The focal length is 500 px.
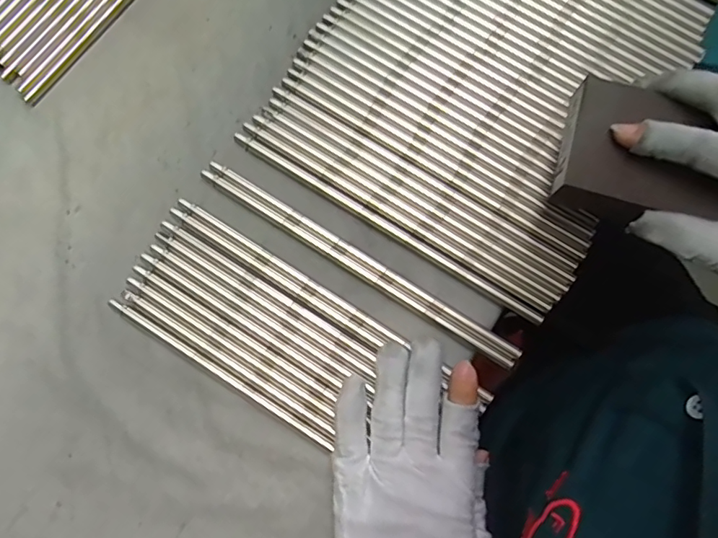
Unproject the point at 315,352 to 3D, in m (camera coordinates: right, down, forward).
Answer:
(-0.026, 0.050, 0.299)

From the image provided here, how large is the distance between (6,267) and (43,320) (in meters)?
0.043

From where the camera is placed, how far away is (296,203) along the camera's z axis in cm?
31.8

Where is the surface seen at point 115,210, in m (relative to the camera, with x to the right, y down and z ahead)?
(-0.155, -0.037, 0.316)

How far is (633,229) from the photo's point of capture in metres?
0.269

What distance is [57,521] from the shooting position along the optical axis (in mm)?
282

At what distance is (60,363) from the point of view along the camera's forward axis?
0.297 m

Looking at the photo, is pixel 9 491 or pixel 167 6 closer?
pixel 9 491

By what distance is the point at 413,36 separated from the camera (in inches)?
13.52

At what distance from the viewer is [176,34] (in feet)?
1.132

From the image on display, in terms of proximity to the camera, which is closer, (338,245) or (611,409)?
(611,409)

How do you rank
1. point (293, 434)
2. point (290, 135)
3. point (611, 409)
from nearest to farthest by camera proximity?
point (611, 409) → point (293, 434) → point (290, 135)

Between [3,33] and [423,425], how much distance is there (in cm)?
37.5

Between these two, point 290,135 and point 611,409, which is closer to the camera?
point 611,409

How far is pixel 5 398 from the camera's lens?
0.966 ft

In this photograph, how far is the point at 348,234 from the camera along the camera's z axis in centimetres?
31.5

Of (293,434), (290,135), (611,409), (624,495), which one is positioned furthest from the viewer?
(290,135)

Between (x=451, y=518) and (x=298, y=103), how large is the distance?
263 mm

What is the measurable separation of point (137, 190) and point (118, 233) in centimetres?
3.0

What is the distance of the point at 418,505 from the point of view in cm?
25.2

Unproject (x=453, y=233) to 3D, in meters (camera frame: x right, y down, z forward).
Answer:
(0.059, -0.023, 0.314)

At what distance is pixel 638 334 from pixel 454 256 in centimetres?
21.6

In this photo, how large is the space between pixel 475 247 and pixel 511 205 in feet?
0.122
